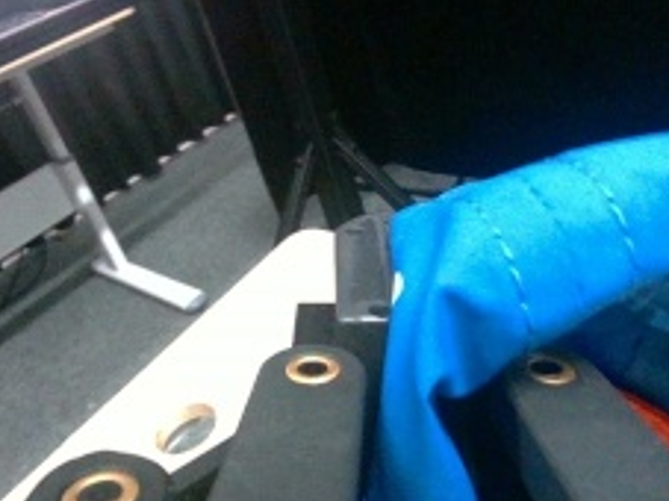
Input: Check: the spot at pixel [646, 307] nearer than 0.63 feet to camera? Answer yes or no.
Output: yes
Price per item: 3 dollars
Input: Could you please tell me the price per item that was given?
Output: 3 dollars
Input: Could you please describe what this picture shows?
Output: A bright blue piece of stitched fabric is seen close up beside dark gripper parts with brass-coloured rings, with a white surface, a grey floor, a metal table leg and black drapes behind.
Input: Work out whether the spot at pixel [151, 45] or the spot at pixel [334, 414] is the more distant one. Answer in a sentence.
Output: The spot at pixel [151, 45] is deeper.
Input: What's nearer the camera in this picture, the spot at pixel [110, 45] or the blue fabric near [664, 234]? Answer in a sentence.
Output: The blue fabric near [664, 234] sits closer.
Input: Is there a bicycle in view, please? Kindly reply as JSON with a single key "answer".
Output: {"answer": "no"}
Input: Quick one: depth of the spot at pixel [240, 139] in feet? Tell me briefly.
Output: About 8.4 feet from the camera.
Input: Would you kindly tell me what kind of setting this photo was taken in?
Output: It is an indoor space with a grey carpet-like floor and dark curtains.
